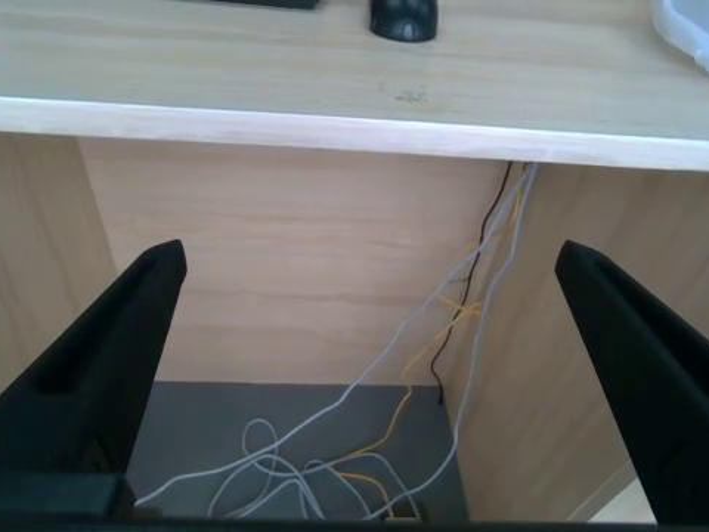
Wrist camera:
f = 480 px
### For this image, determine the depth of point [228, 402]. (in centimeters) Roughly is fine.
Somewhere near 118cm.

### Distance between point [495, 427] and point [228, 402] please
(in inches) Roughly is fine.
Somewhere around 25in.

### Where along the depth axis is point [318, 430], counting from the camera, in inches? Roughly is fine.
45in from the camera.

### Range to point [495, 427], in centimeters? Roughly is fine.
About 95cm from the camera.

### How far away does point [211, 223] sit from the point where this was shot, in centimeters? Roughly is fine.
It's about 88cm away.

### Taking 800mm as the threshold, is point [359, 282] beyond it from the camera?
Yes

